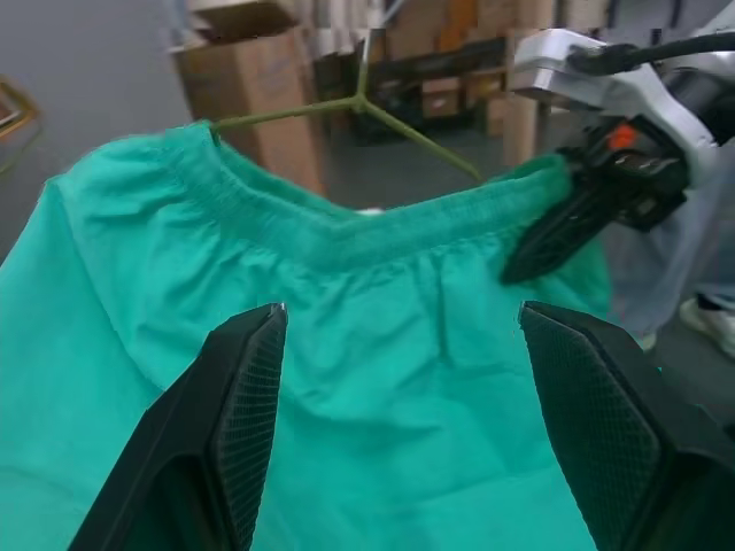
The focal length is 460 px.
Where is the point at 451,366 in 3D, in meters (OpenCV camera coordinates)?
(0.047, 0.049, 0.250)

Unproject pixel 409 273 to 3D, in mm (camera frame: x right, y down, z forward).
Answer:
(23, -2, 247)

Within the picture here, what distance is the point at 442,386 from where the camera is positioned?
24.9cm

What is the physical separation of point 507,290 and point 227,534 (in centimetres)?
21.6

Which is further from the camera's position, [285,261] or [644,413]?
[285,261]

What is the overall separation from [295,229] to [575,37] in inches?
6.45

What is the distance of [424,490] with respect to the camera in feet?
0.742

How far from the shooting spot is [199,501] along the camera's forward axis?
6.2cm

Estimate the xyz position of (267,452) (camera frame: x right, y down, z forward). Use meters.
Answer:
(-0.019, 0.034, 0.086)

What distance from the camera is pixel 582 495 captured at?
7.8 centimetres

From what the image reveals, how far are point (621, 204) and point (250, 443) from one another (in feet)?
0.769

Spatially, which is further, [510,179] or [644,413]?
[510,179]

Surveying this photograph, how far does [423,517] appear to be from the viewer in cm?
21.8

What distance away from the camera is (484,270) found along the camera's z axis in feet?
0.831

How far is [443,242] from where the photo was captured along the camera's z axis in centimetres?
25.2

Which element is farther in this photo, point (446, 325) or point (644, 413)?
point (446, 325)

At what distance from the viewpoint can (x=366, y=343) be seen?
0.237 m

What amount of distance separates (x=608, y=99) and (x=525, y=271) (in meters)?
0.096

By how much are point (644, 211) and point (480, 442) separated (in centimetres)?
15.1

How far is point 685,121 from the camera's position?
213mm

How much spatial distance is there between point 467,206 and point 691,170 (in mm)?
108
